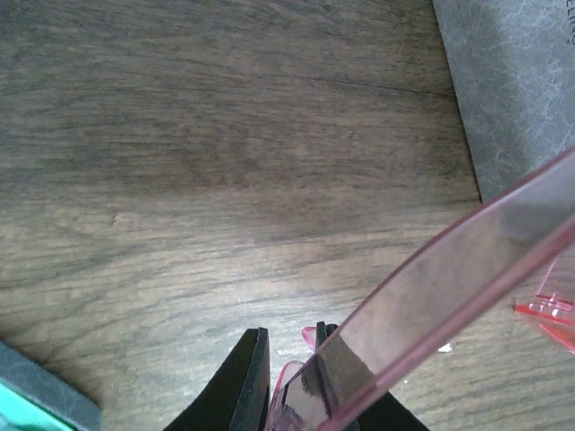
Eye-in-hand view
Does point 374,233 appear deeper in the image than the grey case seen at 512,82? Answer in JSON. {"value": true}
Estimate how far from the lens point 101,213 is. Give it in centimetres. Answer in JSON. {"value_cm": 13.3}
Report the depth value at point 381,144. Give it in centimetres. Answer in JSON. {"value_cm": 15.8}
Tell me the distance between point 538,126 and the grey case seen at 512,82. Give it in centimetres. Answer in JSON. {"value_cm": 2.1}
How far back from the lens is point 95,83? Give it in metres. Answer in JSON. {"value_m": 0.125}
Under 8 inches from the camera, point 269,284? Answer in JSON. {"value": true}
